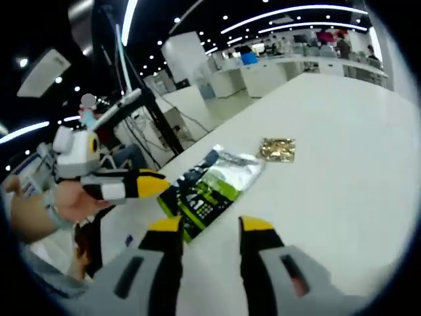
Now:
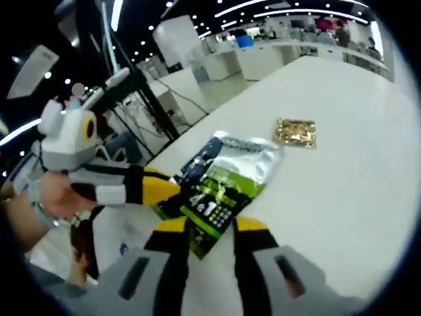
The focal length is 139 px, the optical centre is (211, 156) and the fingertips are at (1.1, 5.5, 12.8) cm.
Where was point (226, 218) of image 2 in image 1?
[208, 212]
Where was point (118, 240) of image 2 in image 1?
[124, 234]
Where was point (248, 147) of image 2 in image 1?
[236, 161]
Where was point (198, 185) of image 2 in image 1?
[193, 187]
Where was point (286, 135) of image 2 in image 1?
[268, 152]
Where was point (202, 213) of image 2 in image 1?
[192, 207]
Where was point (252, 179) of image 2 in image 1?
[234, 186]
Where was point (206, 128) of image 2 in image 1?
[205, 146]
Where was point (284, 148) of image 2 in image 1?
[264, 163]
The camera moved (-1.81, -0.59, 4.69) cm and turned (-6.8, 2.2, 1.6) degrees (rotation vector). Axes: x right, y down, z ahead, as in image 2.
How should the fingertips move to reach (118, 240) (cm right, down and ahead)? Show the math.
In image 1: (124, 234)
Lens distortion: too large to triangulate
Depth by eye ≈ 14.3 cm
Right of the camera ≈ -13.8 cm
Down from the camera ≈ 12.6 cm
Offset = (right, down, depth) - fingertips = (-13.8, 12.6, 14.3) - (1.1, 5.5, 12.8) = (-14.9, 7.1, 1.5) cm
Is that point where the fingertips would close? no
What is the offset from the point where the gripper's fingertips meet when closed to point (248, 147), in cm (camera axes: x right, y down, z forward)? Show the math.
In image 1: (236, 161)
Lens distortion: small
With the camera's turn undone = (236, 161) rotated by (6.8, -2.2, -1.6) degrees = (230, 144)
Disparity in x = 230 - 248 = -18 px
Pixels from centre = 230 - 211 = 19 px
Depth = (focal length × move right - pixels from centre × move ahead) / disparity = (139 × (-1.81) - 19 × 4.69) / (-18) = (-251.59 - 89.11) / (-18) = -340.7 / (-18) = 18.9 cm
Right of the camera ≈ 5.3 cm
Down from the camera ≈ -1.2 cm
Offset = (right, down, depth) - fingertips = (5.3, -1.2, 18.9) - (1.1, 5.5, 12.8) = (4.2, -6.7, 6.1) cm
Is that point where the fingertips would close? no
